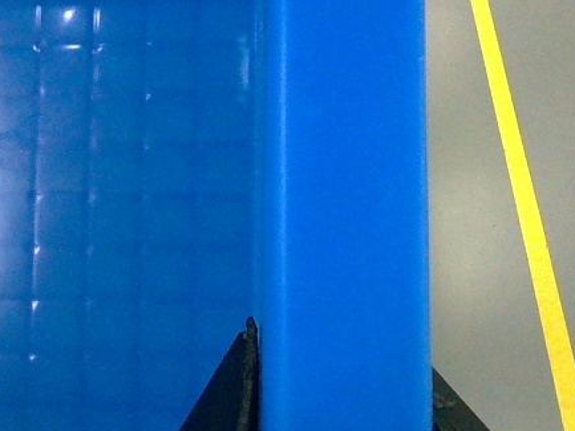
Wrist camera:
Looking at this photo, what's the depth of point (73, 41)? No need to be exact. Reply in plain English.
It's about 8 inches away.

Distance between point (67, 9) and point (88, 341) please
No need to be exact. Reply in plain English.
Somewhere around 5 inches.

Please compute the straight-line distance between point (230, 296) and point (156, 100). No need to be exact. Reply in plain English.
Straight line: 3 inches.

